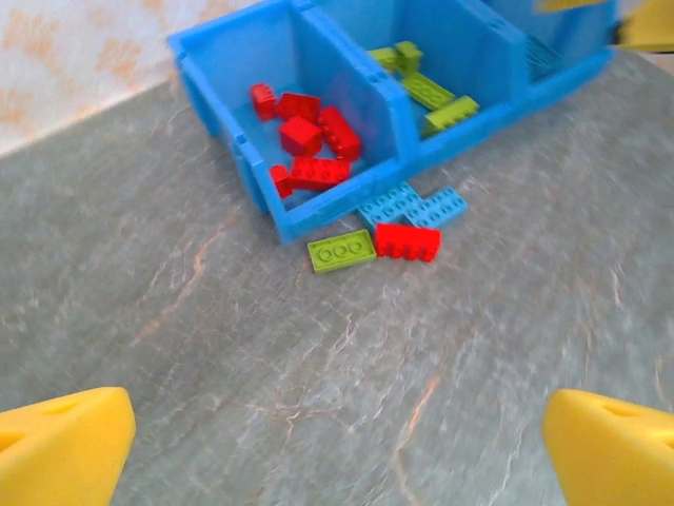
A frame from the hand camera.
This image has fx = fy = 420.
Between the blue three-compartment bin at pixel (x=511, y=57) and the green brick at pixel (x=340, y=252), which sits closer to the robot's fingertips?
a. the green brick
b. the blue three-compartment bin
a
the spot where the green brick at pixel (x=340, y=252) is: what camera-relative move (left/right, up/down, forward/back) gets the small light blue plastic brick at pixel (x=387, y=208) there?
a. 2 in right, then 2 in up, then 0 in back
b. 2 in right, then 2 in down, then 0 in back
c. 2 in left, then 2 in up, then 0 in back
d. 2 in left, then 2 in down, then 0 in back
d
